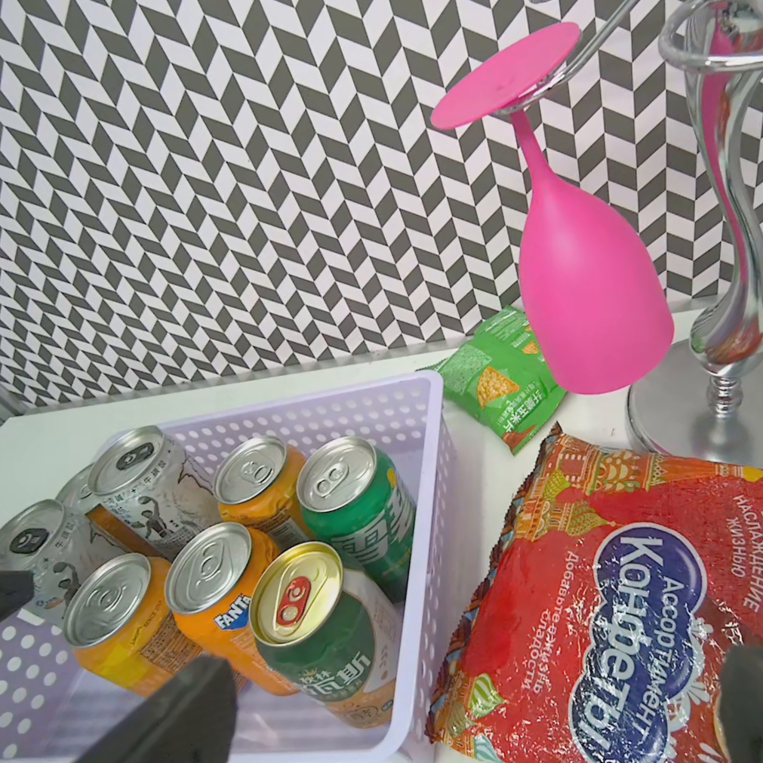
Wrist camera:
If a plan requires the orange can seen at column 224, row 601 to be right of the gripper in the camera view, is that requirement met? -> no
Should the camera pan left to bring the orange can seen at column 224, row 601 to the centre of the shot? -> yes
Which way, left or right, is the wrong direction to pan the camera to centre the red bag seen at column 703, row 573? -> left
